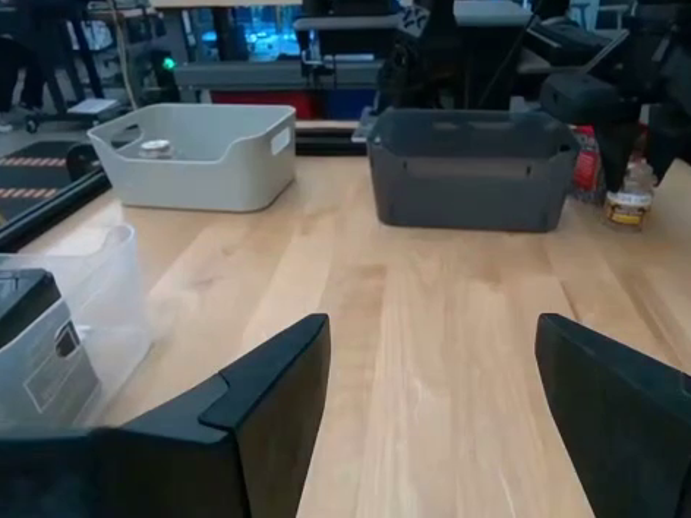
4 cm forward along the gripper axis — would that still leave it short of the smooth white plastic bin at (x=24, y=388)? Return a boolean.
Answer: true
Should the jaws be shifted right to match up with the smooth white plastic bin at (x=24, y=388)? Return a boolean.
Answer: false
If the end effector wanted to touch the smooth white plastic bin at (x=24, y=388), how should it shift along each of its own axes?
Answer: 17.9 cm to the left, 7.5 cm down, 8.7 cm forward
